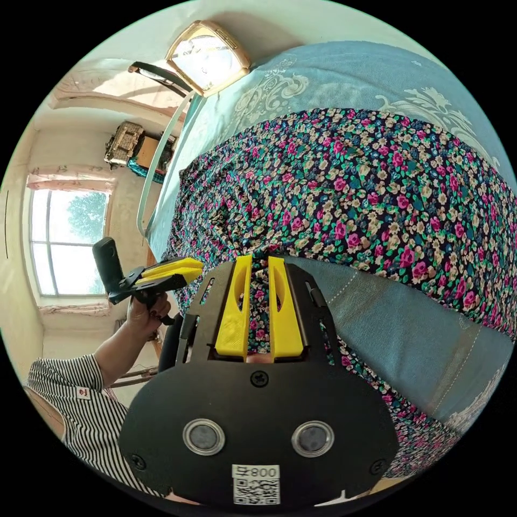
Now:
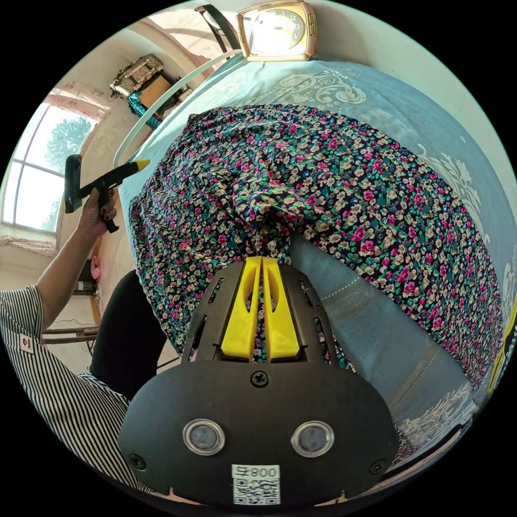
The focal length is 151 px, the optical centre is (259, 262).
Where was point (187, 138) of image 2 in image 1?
[184, 193]
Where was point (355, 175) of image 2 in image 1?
[320, 169]
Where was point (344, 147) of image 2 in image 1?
[302, 146]
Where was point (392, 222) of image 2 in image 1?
[375, 201]
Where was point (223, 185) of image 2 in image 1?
[219, 227]
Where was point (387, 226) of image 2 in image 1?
[369, 208]
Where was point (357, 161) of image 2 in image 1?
[318, 154]
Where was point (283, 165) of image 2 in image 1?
[256, 192]
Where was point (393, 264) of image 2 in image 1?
[389, 250]
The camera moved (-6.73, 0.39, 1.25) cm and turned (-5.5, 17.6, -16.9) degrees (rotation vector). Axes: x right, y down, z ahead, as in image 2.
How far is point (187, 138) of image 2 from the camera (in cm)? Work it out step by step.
In image 1: (184, 193)
Lens distortion: too large to triangulate
Depth ≈ 27.0 cm
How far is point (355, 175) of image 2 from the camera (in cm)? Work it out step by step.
In image 1: (320, 169)
Lens distortion: too large to triangulate
Depth ≈ 15.5 cm
